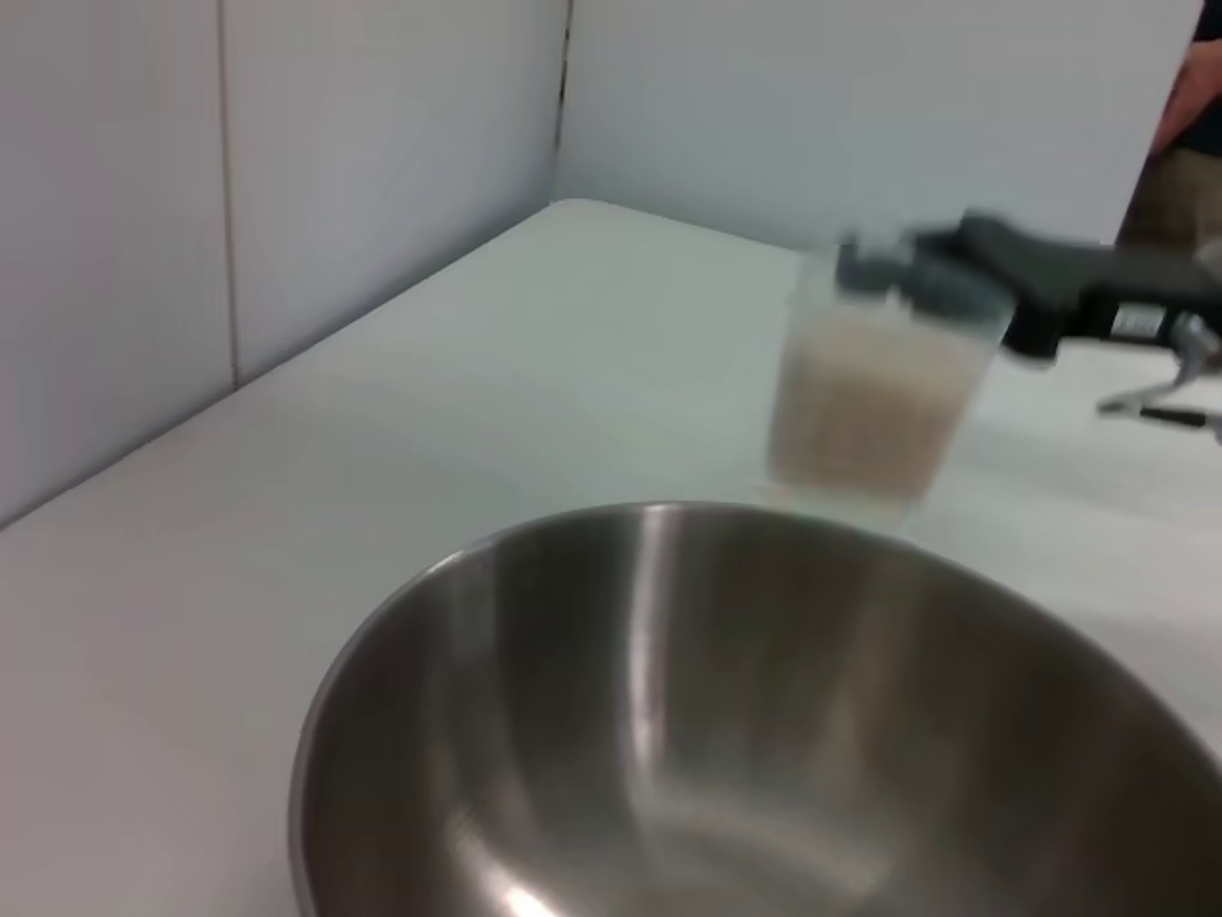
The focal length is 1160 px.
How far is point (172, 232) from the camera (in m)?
0.488
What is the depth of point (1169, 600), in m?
0.496
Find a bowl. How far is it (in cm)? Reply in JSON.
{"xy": [669, 707], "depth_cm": 36.6}
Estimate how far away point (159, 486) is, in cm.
48.4
